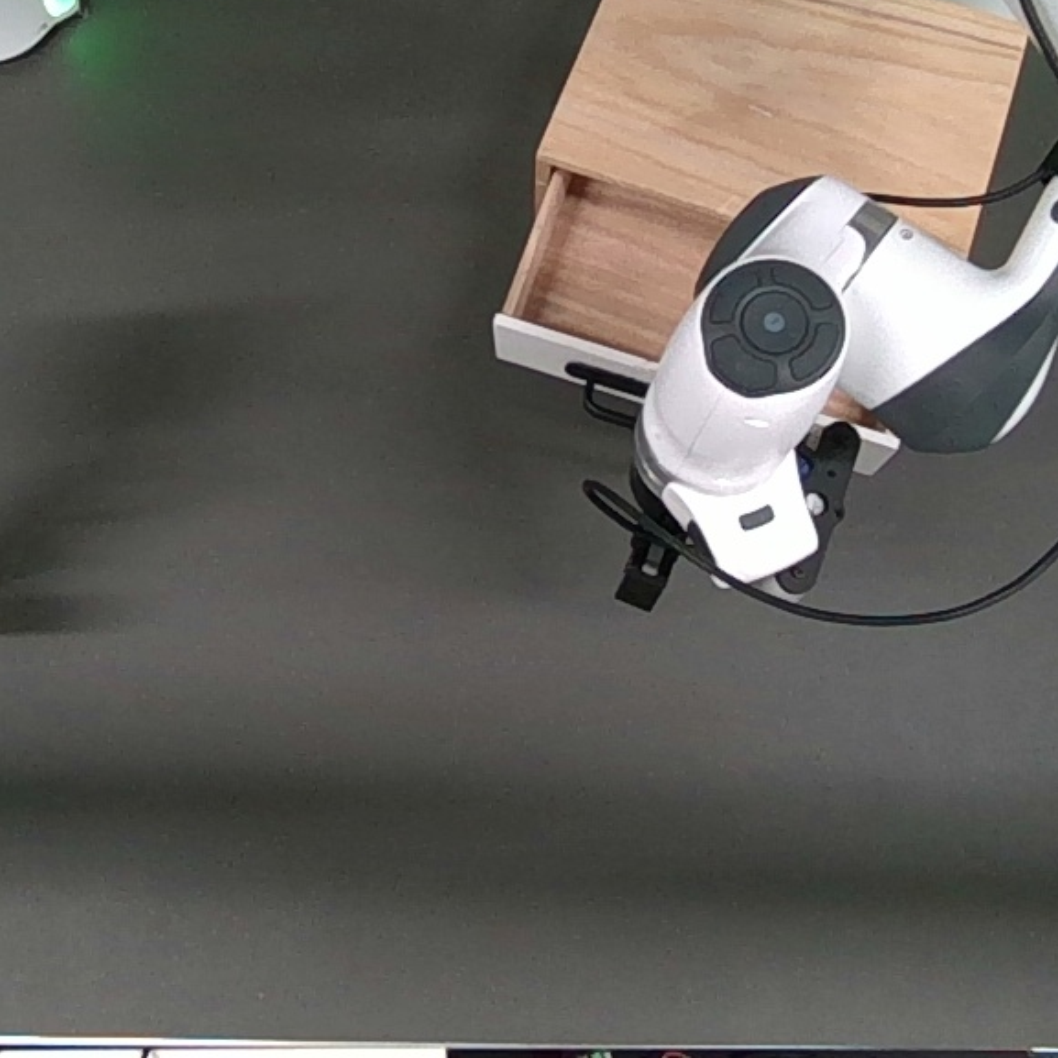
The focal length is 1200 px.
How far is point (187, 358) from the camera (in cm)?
114.4
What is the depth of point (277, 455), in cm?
110.5
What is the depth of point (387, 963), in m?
0.95
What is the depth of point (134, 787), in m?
1.00
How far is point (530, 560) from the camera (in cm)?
106.1
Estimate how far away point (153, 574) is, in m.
1.07
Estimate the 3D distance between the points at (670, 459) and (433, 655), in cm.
43.8
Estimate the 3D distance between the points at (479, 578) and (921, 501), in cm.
39.7
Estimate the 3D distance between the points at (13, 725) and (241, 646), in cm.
20.2
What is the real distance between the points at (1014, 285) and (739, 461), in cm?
16.3
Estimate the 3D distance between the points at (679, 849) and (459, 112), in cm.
72.2
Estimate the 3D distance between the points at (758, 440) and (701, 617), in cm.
47.6
